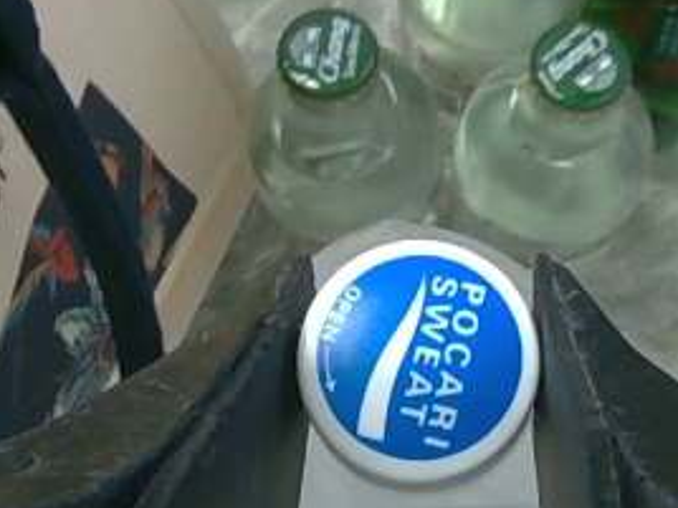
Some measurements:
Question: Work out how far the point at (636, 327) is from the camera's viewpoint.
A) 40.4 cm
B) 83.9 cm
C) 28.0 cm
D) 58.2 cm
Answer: A)

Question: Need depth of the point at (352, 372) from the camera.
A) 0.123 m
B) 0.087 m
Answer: A)

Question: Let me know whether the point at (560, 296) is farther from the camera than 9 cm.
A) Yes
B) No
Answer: A)

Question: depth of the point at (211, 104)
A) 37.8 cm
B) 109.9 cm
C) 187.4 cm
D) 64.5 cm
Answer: A)

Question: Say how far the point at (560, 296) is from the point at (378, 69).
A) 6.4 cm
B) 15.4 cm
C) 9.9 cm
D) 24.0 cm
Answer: B)

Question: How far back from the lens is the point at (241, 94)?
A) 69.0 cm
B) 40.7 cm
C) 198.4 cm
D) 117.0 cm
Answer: B)

